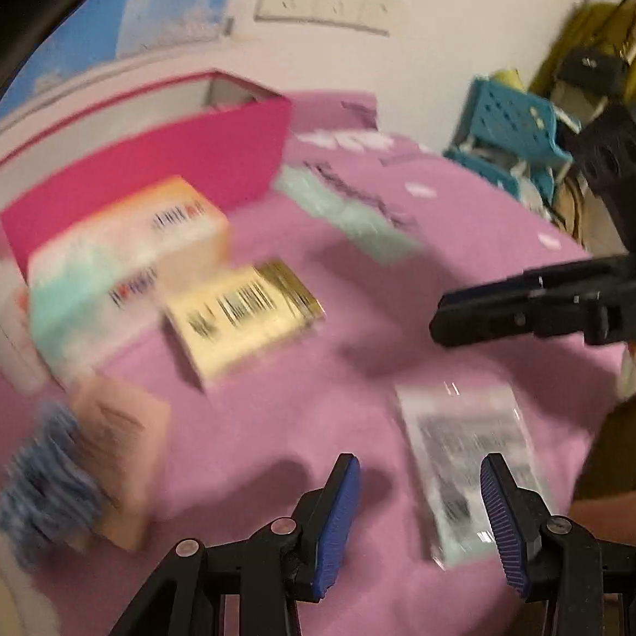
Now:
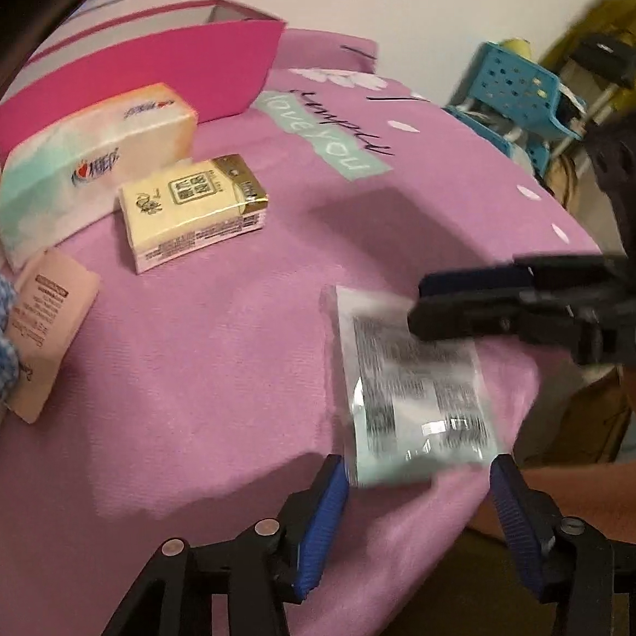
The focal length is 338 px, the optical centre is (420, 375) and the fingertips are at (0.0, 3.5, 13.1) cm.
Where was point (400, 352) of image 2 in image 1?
[465, 446]
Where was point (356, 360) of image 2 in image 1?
[427, 459]
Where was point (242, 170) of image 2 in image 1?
[287, 275]
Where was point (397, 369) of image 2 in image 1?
[464, 462]
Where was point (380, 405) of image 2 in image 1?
[454, 497]
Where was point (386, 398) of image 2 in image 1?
[458, 489]
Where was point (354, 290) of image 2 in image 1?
[414, 389]
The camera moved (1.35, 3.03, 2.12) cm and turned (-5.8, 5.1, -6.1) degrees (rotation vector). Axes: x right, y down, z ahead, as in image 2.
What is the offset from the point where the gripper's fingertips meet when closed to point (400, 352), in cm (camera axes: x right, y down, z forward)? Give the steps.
Match in image 1: (465, 446)
Lens distortion: small
With the camera's turn undone = (465, 446) rotated by (5.8, -5.1, 6.1) degrees = (428, 413)
Disparity in y = 413 - 352 = 61 px
Pixels from centre = 413 - 375 = 38 px
Depth = (focal length * move down - pixels from centre * move ahead) / disparity = (338 * 3.03 - 38 * 2.12) / 61 = (1024.14 - 80.56) / 61 = 943.58 / 61 = 15.5 cm
Right of the camera = (x - centre x) * depth / focal length = (400 - 420) * 15.5 / 338 = -0.9 cm
Down from the camera = (y - centre y) * depth / focal length = (352 - 375) * 15.5 / 338 = -1.1 cm
Offset = (right, down, depth) - fingertips = (-0.9, -1.1, 15.5) - (0.0, 3.5, 13.1) = (-0.9, -4.6, 2.4) cm
If I closed now, would that point be between the fingertips? no
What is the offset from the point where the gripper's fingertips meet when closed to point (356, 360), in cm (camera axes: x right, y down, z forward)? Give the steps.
Match in image 1: (427, 459)
Lens distortion: small
With the camera's turn undone = (427, 459) rotated by (5.8, -5.1, 6.1) degrees = (390, 422)
Disparity in y = 422 - 360 = 62 px
Pixels from centre = 422 - 375 = 47 px
Depth = (focal length * move down - pixels from centre * move ahead) / disparity = (338 * 3.03 - 47 * 2.12) / 62 = (1024.14 - 99.64) / 62 = 924.5 / 62 = 14.9 cm
Right of the camera = (x - centre x) * depth / focal length = (356 - 420) * 14.9 / 338 = -2.8 cm
Down from the camera = (y - centre y) * depth / focal length = (360 - 375) * 14.9 / 338 = -0.7 cm
Offset = (right, down, depth) - fingertips = (-2.8, -0.7, 14.9) - (0.0, 3.5, 13.1) = (-2.8, -4.2, 1.8) cm
If I closed now, would that point be between the fingertips? no
